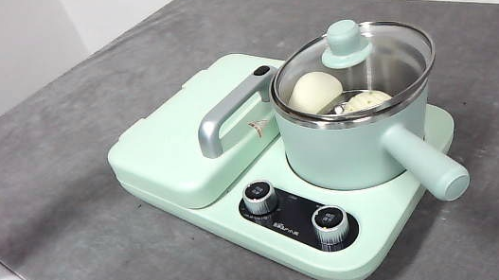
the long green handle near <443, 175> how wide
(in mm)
28 mm

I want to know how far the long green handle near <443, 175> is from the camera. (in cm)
33.7 cm

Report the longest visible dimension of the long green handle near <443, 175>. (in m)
0.085 m

